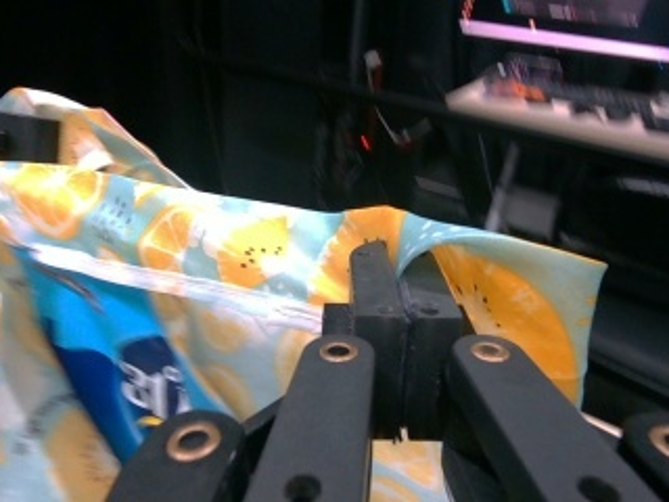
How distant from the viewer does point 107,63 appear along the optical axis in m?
1.443

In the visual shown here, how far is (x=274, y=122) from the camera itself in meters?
1.571

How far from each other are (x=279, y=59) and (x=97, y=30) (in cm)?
54.8

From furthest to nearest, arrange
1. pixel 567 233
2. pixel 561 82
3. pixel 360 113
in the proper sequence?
pixel 360 113 > pixel 561 82 > pixel 567 233

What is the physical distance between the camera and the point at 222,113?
1.551m

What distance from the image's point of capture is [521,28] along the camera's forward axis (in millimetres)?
1191

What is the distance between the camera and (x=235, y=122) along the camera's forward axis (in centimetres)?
156.7

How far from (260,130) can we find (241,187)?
228 mm

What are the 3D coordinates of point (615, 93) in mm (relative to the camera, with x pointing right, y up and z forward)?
(767, 430, 1206)

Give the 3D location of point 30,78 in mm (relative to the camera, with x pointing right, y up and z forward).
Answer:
(-844, 479, 1277)

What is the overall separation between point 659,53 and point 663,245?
0.625 metres

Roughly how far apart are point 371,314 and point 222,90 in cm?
157.3

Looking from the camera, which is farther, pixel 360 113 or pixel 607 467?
pixel 360 113

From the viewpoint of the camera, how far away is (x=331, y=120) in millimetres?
1852

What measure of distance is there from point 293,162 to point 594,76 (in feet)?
3.202

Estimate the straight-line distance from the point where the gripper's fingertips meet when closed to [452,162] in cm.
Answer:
203.2

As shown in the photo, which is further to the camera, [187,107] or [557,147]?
[187,107]

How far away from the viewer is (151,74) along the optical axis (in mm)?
1434

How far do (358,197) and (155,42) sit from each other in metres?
1.071

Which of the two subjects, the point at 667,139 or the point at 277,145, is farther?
the point at 277,145

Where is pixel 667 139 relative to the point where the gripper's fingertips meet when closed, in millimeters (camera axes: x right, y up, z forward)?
(705, 247, 836)

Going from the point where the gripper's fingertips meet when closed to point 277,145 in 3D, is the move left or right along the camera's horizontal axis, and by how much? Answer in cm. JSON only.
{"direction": "left", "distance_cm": 21.5}

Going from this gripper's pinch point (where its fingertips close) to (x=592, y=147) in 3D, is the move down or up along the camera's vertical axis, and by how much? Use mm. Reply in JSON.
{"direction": "up", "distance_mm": 216}

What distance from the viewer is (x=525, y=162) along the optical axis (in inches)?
59.72

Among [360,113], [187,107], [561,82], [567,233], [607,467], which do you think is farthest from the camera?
[360,113]

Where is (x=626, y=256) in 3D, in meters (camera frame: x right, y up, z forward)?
(0.526, -0.010, 0.798)

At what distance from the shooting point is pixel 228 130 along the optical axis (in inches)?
62.20
